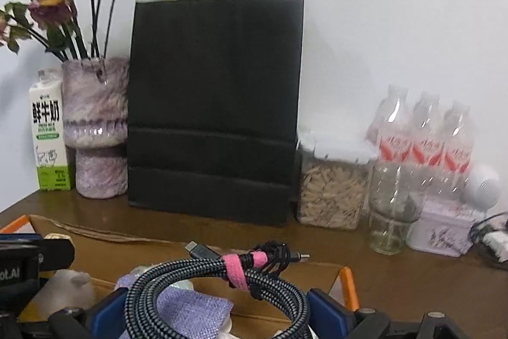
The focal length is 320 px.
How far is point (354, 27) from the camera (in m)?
0.430
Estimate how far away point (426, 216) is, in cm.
40.3
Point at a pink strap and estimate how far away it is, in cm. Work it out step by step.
Position in the image: (235, 272)
Opposite edges: (229, 254), (240, 289)
Span in pixels = sqrt((240 - 229)**2 + (289 - 254)**2) = 37 px
True span ~ 1.9 cm
Distance = focal length * true span / span in pixels = 320 * 1.9 / 37 = 16.4 cm
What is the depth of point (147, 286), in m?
0.138
